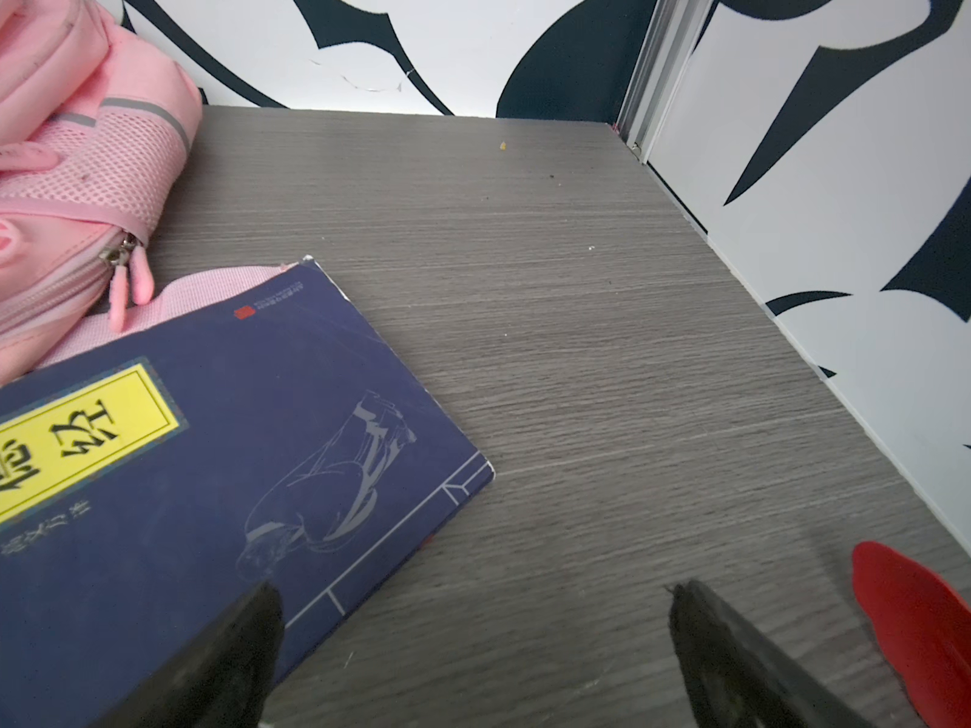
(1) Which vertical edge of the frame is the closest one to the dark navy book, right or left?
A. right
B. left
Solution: B.
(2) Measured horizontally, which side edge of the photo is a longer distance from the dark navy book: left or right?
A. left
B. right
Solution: B.
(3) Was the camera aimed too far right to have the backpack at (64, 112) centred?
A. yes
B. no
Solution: A.
